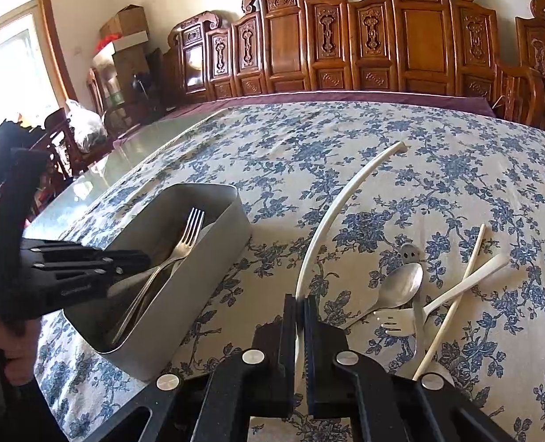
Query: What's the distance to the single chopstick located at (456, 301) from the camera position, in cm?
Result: 17.2
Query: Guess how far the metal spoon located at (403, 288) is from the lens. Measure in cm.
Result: 20.0
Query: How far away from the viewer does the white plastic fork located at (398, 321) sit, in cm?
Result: 18.1
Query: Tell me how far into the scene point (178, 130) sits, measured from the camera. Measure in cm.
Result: 77.5
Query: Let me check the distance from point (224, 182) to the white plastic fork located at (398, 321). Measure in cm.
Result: 32.2
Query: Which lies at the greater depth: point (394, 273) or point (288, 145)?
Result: point (288, 145)
